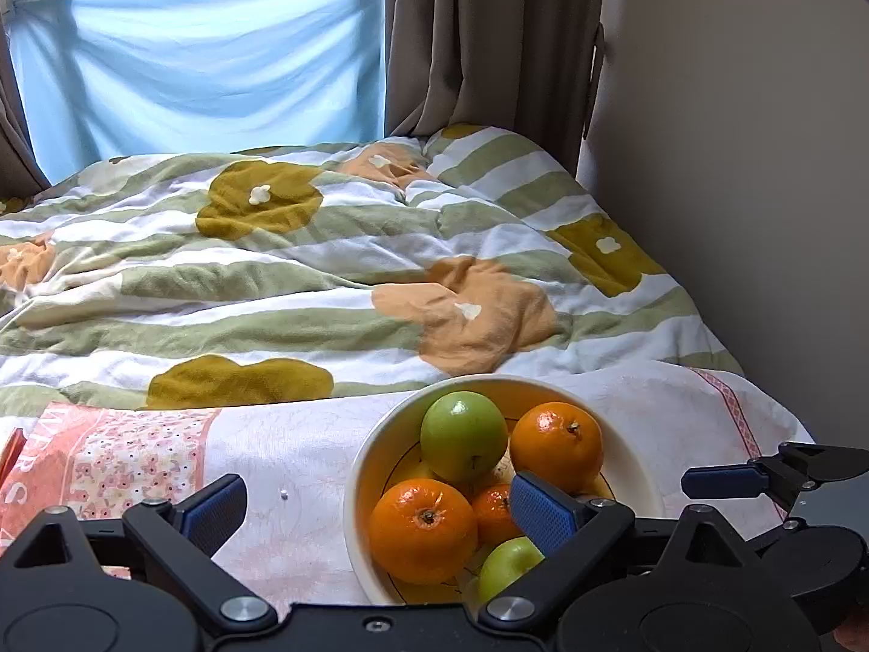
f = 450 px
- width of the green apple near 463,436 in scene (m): 0.055
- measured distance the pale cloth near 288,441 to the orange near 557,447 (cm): 17.7
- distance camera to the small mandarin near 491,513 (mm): 239
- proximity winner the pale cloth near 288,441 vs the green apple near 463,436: green apple
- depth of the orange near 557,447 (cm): 24.7
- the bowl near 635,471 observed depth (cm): 26.0
